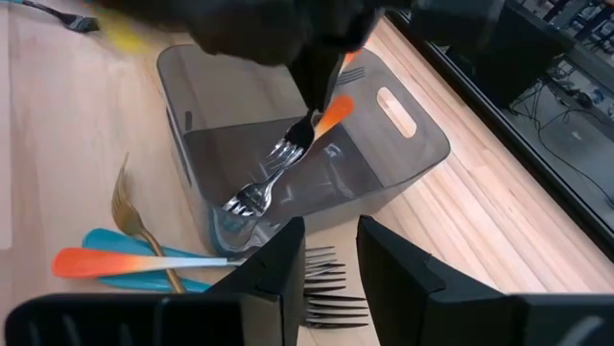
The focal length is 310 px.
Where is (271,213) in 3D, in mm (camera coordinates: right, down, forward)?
(-26, 32, 254)

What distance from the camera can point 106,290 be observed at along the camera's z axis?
187 millimetres

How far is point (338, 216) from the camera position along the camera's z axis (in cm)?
26.7

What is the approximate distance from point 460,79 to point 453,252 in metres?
0.300

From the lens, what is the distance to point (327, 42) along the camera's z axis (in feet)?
0.532

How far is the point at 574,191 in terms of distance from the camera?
39.6cm

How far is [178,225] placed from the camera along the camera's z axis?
0.225 m

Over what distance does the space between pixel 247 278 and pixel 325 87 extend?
16.5cm

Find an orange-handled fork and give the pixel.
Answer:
[326,117]

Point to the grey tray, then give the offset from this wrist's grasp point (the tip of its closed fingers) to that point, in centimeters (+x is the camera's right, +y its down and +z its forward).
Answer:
(403, 144), offset (8.0, -4.6, 17.7)

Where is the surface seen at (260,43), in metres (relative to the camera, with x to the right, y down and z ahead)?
(-0.017, -0.049, 0.118)

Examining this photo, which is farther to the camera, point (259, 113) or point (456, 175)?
point (456, 175)

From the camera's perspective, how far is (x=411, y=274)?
2.64 inches

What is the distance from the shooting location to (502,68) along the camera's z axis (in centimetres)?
213.3

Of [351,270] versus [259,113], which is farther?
[259,113]

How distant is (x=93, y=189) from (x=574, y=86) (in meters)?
3.333

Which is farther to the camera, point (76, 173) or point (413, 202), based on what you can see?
point (413, 202)

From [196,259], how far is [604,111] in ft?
11.120

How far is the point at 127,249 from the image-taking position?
0.660 ft

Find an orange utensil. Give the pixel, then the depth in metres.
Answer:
(125,261), 0.188 metres

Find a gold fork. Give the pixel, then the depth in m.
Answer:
(129,207), 0.199 m
